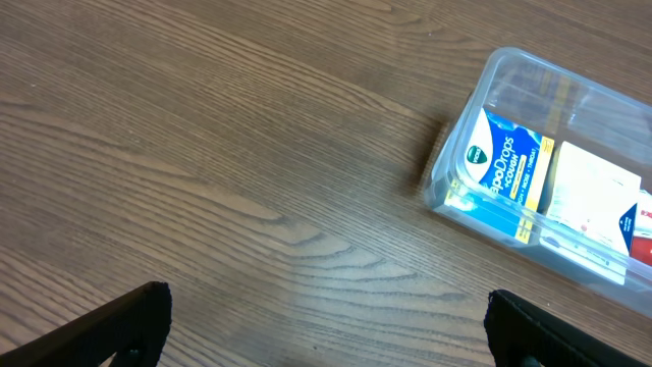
To be in line with the container located at column 574, row 112, the fingertips should slide 0.219 m right.
